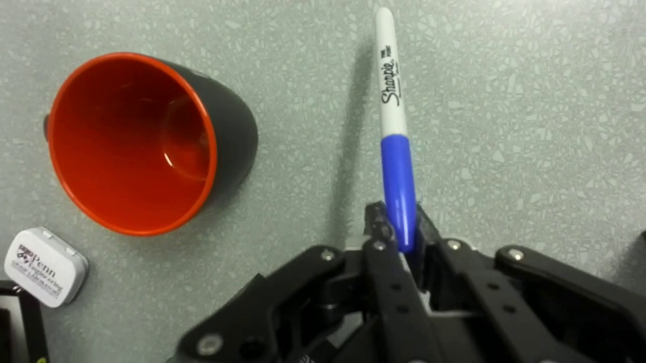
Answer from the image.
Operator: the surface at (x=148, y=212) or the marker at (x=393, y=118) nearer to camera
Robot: The marker at (x=393, y=118).
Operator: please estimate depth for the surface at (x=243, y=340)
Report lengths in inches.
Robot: 3.4 in.
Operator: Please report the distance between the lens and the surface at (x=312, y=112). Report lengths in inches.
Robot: 9.7 in.
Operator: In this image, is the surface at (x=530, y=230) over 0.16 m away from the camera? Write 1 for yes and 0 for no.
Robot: 1
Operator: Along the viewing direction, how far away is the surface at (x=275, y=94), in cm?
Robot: 24.8 cm.
